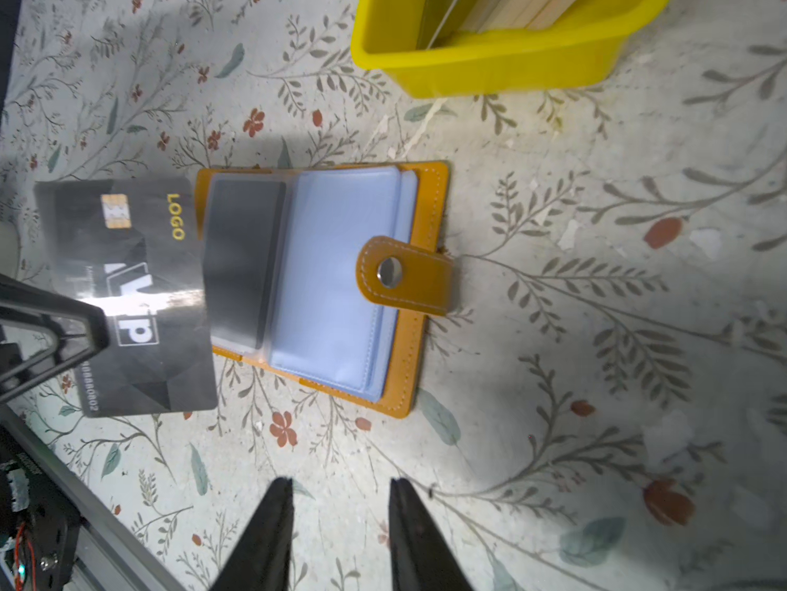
Q: How far away from the fingertips is the black VIP credit card at x=123, y=245? (in mm)
A: 110 mm.
Q: how far is the yellow tray at x=483, y=57 in front of gripper along the direction its pointing
(in mm)
A: 68 mm.
Q: For the fingers to point straight at the yellow tray at x=483, y=57, how much horizontal and vertical travel is needed? (in mm)
A: 46 mm to the right, 100 mm up.
